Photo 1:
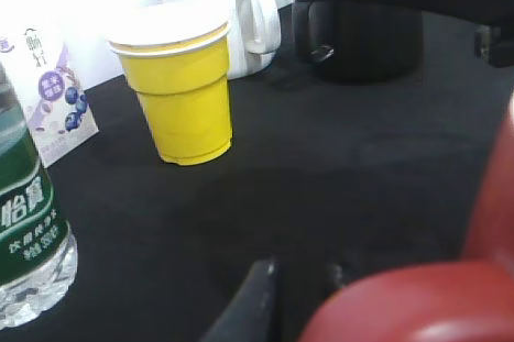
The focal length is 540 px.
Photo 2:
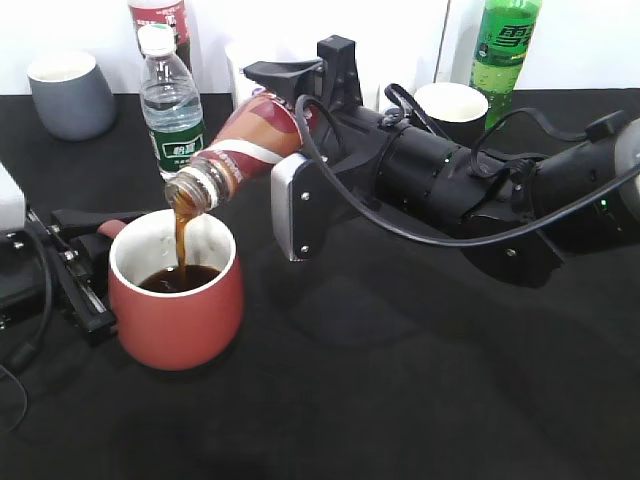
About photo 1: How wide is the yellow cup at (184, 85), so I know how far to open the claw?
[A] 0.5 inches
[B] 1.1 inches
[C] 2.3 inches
[C]
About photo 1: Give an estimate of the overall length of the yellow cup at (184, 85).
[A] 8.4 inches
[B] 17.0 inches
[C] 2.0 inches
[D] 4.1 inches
[D]
